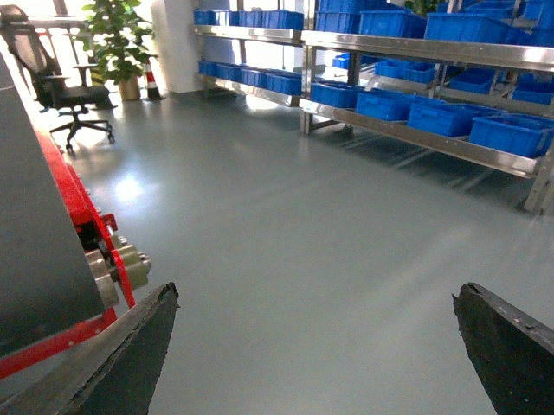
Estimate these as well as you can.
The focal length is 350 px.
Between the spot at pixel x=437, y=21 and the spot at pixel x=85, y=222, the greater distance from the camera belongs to the spot at pixel x=437, y=21.
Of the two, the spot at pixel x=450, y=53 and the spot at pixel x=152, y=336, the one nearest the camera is the spot at pixel x=152, y=336.
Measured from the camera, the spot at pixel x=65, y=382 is 2.5 in away.
